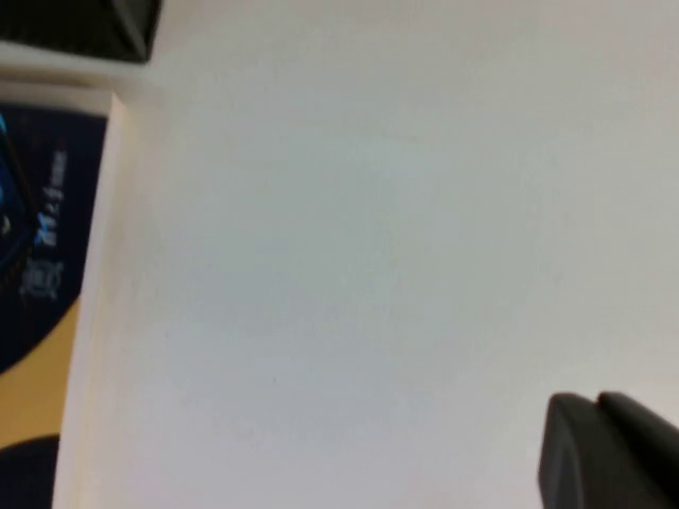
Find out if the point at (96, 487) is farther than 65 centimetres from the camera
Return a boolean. false
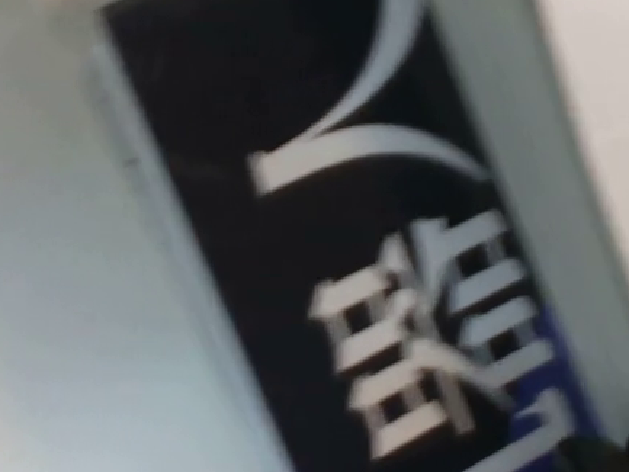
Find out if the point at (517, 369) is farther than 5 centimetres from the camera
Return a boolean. true
